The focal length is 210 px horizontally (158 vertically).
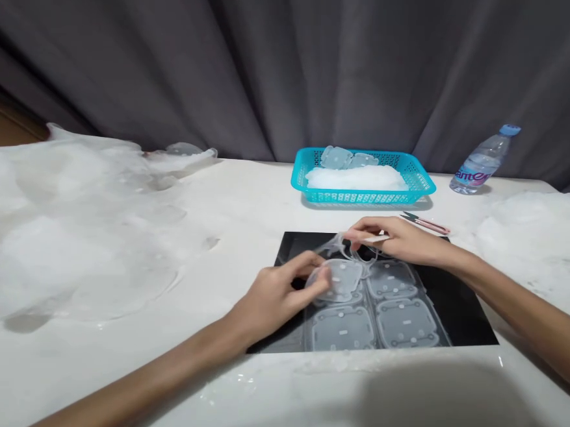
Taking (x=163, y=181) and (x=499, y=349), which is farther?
(x=163, y=181)

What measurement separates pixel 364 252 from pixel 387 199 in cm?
15.7

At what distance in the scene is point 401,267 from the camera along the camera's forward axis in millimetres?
282

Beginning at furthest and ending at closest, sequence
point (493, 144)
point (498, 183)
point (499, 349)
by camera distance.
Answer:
point (498, 183) → point (493, 144) → point (499, 349)

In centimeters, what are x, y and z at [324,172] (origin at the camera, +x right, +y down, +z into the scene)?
(8.2, -11.9, 45.5)

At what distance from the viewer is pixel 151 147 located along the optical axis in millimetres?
614

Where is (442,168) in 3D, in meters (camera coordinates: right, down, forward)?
(0.404, -0.165, 0.456)

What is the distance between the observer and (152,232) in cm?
38.4

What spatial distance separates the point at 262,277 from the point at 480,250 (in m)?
0.351

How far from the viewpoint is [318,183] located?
459 millimetres

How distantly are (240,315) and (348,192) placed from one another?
0.283 m

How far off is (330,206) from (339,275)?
0.657ft

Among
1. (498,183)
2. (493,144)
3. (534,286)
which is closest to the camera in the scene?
(534,286)

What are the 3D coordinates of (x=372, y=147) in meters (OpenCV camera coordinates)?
(0.197, -0.208, 0.455)

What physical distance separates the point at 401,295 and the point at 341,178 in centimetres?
32.0

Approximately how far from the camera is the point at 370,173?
0.420 m

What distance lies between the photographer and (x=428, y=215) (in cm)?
36.3

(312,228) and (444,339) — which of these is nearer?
(444,339)

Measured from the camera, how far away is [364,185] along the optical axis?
0.422m

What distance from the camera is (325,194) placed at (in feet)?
1.274

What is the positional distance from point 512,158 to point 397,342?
61.2 cm

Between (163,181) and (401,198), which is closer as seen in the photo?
(401,198)

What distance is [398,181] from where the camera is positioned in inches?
16.24
